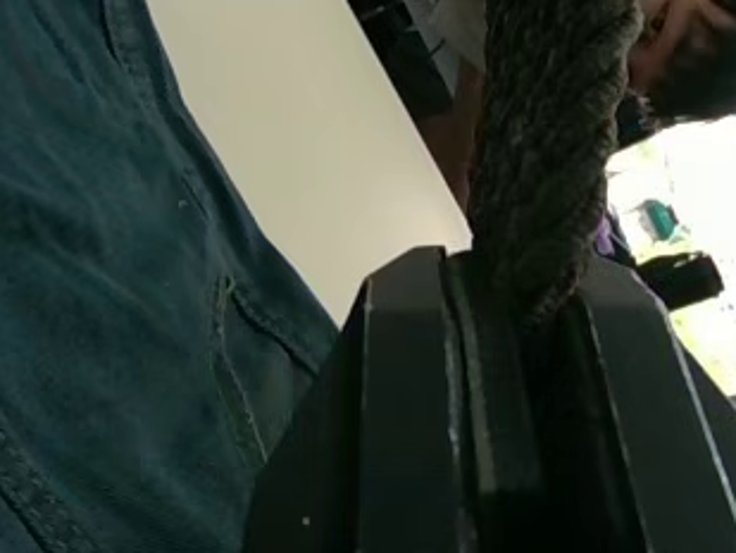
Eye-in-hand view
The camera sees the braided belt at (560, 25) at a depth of 0.07 metres.
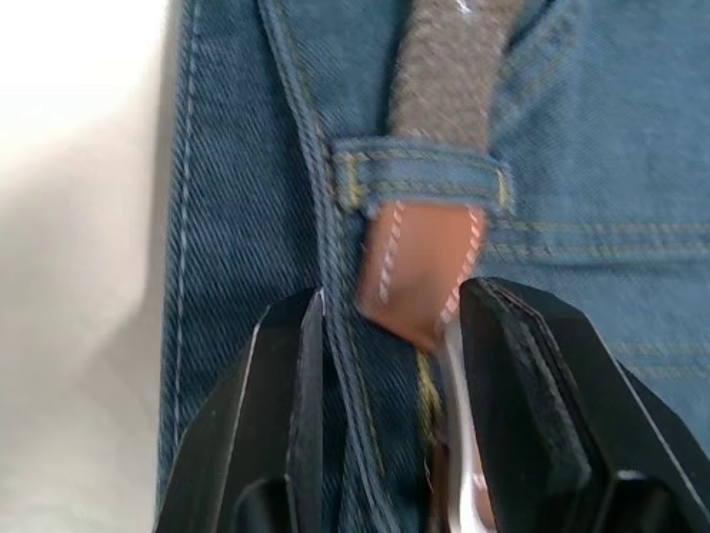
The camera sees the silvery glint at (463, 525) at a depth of 0.09 metres.
